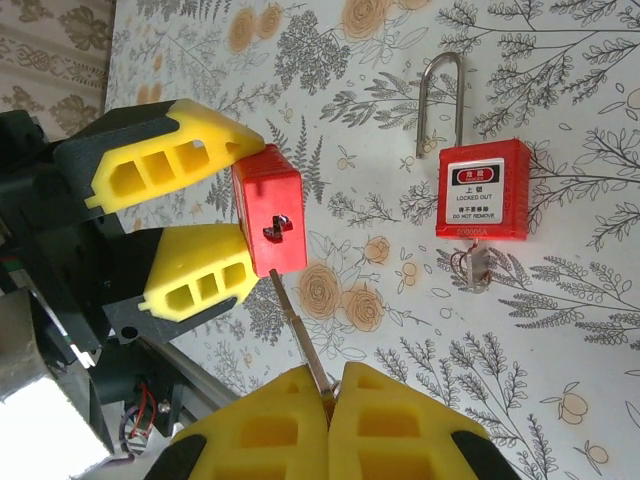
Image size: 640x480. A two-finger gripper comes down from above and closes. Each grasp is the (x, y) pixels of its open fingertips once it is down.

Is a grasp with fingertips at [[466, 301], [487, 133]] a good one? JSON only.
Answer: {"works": true}

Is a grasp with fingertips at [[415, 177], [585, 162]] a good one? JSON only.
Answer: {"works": true}

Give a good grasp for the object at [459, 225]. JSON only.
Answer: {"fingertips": [[429, 220], [554, 219]]}

